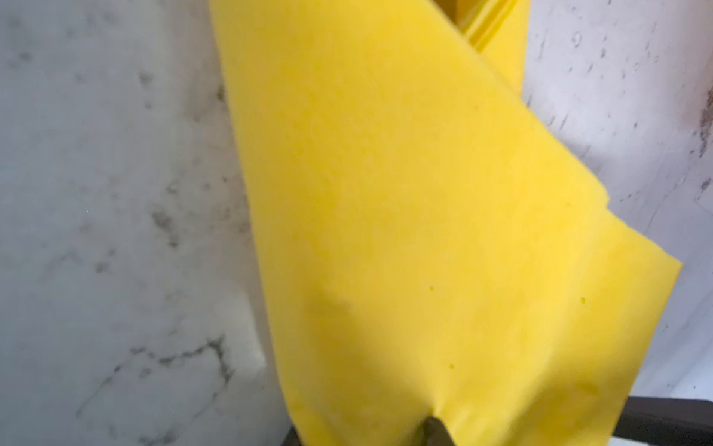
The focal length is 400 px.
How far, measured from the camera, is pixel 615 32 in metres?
0.116

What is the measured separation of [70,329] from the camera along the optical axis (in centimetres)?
6.8

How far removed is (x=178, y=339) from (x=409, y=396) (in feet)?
0.159

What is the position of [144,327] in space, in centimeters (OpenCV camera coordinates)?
(-3.7, 1.7, 7.3)

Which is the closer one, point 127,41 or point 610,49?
point 127,41

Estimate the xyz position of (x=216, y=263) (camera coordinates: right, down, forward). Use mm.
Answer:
(-26, 7, 76)

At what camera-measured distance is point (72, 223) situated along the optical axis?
0.208 ft

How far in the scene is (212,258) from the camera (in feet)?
0.248

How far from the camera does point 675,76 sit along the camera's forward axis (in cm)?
14.0

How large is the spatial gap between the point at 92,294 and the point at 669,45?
17.7cm

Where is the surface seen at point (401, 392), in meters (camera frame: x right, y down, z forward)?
(0.010, 0.034, 0.088)

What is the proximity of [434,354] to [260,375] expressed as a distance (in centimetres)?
3.9

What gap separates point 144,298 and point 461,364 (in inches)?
2.81

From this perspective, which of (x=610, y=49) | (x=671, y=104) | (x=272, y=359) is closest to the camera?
(x=272, y=359)

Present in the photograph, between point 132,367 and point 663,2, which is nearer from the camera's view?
point 132,367

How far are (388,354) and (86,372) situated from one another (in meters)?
0.054

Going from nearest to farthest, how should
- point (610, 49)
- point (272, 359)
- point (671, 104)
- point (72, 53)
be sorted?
point (72, 53)
point (272, 359)
point (610, 49)
point (671, 104)

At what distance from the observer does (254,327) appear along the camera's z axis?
0.276ft

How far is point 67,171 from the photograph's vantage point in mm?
61

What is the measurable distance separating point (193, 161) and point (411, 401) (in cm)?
6.4

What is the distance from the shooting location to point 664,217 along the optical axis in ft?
0.544

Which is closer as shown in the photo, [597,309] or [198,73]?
[198,73]

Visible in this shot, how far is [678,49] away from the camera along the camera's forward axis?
0.447ft
